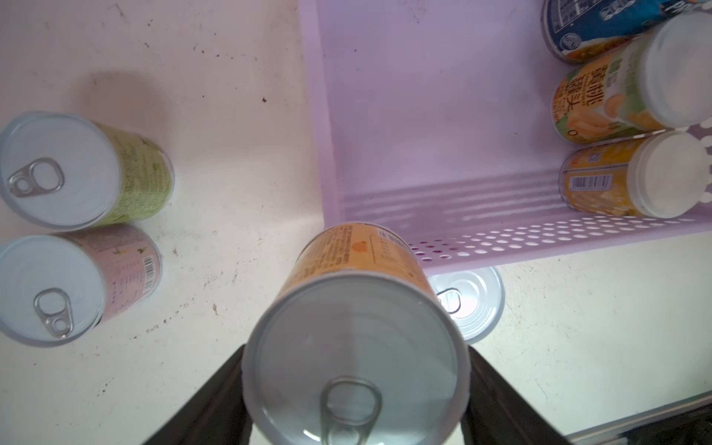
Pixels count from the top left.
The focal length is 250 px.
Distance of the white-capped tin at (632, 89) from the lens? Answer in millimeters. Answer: 194 millimeters.
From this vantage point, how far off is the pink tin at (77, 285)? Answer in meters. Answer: 0.173 meters.
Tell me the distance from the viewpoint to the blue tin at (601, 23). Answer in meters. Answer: 0.212 meters.
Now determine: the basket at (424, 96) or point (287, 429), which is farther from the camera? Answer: The basket at (424, 96).
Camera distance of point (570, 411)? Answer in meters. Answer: 0.297 meters.
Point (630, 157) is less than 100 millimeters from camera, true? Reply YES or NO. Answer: NO.
